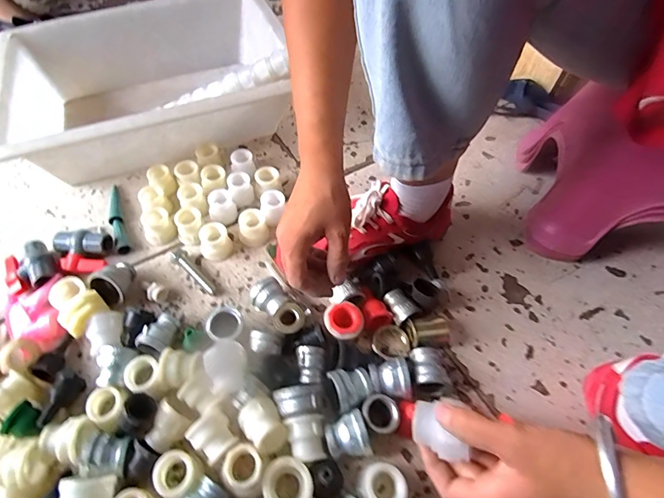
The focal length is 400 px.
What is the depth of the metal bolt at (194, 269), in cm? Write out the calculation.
Opposite edges: (173, 250), (217, 294)
Physical span ≈ 8.1 cm
Span in pixels = √((217 − 173)² + (294 − 250)²) = 62 px
Distance = focal length × physical span / span in pixels = 400 × 8.1 / 62 = 52.3 cm
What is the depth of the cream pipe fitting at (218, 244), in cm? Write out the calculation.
Opposite edges: (216, 222), (216, 262)
Physical span ≈ 5.4 cm
Span in pixels = 262 − 222 = 40 px
Distance = focal length × physical span / span in pixels = 400 × 5.4 / 40 = 54.0 cm
